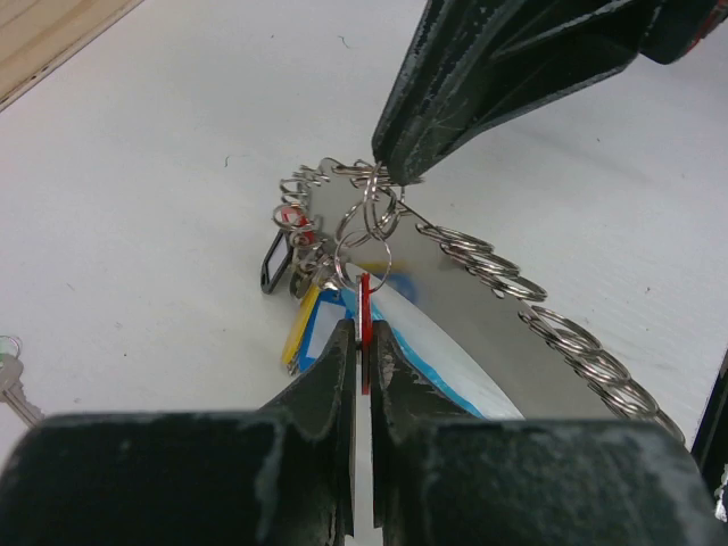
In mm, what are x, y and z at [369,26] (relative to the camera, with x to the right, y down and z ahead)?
(-1, -194, 348)

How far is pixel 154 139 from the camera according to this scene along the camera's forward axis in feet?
1.017

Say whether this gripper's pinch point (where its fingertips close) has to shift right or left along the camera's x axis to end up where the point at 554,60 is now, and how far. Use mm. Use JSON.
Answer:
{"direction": "right", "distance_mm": 54}

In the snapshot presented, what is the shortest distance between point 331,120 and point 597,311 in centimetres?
20.7

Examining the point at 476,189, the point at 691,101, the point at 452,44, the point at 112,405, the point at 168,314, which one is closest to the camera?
the point at 452,44

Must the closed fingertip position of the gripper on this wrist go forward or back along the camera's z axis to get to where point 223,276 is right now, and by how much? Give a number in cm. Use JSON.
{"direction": "forward", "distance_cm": 11.0}

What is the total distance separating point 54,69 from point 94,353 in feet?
0.828

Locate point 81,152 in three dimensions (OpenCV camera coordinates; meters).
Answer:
(-0.203, -0.084, 0.308)

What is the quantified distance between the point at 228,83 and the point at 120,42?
0.370 ft

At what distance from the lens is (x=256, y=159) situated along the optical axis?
296 millimetres

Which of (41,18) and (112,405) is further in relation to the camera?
(41,18)

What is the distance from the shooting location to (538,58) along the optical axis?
0.398 ft

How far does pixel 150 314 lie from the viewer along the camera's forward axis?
0.251 metres

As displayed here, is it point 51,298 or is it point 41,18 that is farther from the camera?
point 41,18

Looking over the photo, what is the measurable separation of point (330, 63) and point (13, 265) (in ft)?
0.827

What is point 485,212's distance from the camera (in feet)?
0.875

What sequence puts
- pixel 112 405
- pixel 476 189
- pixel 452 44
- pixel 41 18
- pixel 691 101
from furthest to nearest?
1. pixel 41 18
2. pixel 691 101
3. pixel 476 189
4. pixel 112 405
5. pixel 452 44

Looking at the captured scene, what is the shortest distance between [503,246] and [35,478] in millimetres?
248

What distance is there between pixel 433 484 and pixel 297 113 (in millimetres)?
309

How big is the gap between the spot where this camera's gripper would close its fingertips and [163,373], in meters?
0.143

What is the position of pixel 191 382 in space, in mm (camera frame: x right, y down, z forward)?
(-94, 58, 232)

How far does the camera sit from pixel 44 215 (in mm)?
286

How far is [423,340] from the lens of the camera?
23.4 centimetres

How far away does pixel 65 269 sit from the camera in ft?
0.879

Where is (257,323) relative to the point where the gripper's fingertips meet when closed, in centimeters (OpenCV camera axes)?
(-6.0, 0.9, 9.5)

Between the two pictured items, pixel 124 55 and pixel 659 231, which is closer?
pixel 659 231

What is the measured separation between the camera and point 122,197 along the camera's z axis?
0.289 meters
